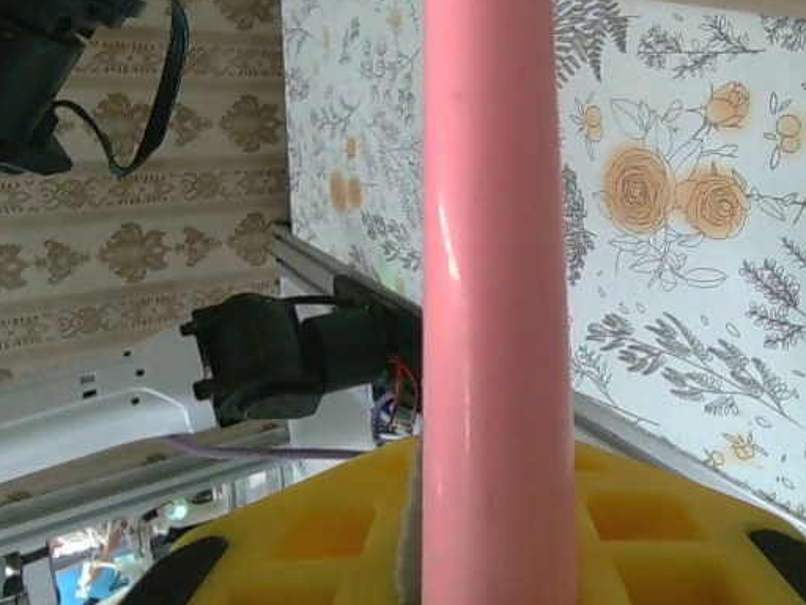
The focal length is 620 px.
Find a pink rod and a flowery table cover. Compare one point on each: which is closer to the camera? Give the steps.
Pink rod: pixel (499, 486), depth ≈ 4.6 cm
Flowery table cover: pixel (769, 174), depth ≈ 22.7 cm
Depths: 4.6 < 22.7
Answer: pink rod
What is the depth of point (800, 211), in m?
0.22
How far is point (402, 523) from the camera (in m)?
0.07
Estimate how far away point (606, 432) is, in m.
0.31
